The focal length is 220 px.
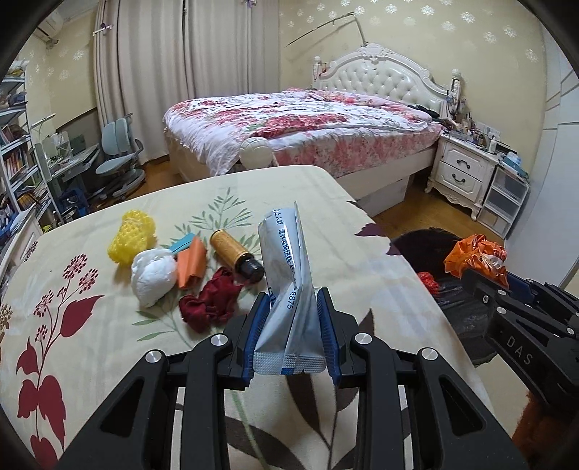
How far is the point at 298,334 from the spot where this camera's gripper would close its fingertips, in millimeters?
38

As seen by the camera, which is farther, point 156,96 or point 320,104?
point 156,96

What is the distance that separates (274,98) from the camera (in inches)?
75.51

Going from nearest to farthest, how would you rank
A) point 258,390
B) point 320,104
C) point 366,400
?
point 366,400 → point 258,390 → point 320,104

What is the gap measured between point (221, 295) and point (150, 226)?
0.15 metres

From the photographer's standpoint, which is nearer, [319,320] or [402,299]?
[319,320]

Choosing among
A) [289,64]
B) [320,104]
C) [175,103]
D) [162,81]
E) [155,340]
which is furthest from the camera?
[289,64]

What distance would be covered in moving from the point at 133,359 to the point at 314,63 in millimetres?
3392

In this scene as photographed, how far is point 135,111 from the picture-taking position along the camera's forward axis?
5.812ft

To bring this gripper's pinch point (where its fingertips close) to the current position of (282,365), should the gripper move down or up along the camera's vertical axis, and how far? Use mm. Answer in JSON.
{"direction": "down", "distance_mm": 19}

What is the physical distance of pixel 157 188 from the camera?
1.83m

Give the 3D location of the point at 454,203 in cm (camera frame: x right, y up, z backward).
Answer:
(138.6, 33.7, -148.6)

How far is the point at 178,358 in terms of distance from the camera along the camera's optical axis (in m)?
0.07

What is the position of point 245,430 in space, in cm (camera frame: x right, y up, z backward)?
(-3.1, -12.7, -10.8)

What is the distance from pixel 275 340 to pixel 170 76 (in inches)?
117.82

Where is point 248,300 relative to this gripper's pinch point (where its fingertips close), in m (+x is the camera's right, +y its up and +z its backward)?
(-0.038, -0.017, -0.061)

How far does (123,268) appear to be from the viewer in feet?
0.71

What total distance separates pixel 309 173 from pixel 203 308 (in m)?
0.31

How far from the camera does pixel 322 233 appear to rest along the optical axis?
264mm

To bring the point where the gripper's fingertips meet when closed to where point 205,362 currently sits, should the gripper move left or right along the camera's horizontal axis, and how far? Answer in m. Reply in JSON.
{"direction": "left", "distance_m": 0.028}

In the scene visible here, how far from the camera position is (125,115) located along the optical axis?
5.611 ft

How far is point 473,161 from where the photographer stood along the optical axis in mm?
1186

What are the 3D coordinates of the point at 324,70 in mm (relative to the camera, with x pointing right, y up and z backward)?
(440, 2287, -2261)

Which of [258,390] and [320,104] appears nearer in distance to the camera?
[258,390]

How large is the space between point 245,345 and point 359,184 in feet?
3.43

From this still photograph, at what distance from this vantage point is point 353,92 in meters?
2.07

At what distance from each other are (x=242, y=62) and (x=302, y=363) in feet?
10.83
